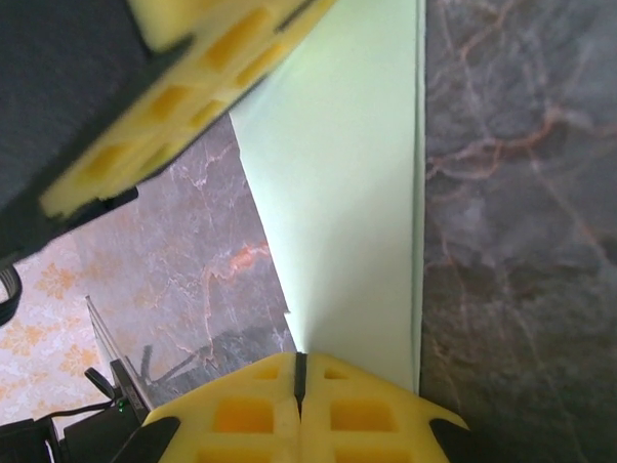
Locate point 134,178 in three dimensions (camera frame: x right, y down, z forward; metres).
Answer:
(-0.031, -0.009, 0.071)

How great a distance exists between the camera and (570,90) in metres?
0.042

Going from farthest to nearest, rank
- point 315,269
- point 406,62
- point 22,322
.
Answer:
point 22,322, point 315,269, point 406,62

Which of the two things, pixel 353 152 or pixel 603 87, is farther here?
pixel 353 152

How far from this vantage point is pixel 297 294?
0.096 meters

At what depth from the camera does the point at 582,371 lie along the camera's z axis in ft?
0.159

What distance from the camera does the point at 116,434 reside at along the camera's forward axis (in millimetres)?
373

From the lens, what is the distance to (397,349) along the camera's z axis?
7.3 cm

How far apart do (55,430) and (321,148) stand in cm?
42.6

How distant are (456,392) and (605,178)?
0.132ft

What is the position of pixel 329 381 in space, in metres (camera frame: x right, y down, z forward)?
(0.004, 0.028, 0.076)

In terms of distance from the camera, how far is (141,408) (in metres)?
0.383

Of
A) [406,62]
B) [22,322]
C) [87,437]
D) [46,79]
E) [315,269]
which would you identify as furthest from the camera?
[22,322]

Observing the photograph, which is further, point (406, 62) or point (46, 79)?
point (406, 62)

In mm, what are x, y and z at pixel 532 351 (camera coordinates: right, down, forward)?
(29, 16, 53)

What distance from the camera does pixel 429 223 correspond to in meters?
0.061

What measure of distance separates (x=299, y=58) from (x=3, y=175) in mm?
53

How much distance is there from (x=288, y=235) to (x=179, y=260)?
0.093 metres

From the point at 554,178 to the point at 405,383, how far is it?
4.5 cm

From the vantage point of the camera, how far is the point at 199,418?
64mm

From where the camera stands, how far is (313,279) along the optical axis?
89 mm

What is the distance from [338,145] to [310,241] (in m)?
0.023
